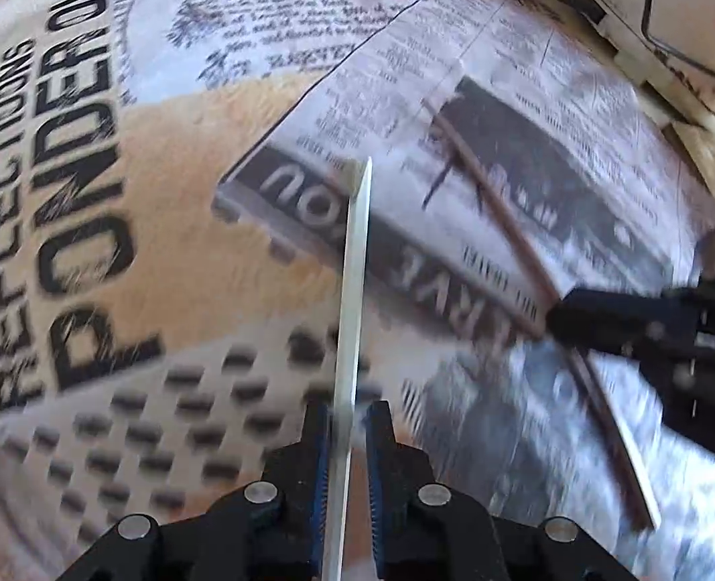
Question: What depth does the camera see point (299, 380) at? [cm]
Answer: 12.7

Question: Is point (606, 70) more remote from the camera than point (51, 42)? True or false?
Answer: true

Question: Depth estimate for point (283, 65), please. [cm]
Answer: 17.3

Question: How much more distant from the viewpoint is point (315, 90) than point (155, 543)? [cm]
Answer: 11.1

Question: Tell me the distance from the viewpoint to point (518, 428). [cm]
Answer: 13.9

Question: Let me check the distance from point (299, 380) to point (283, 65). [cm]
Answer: 14.4

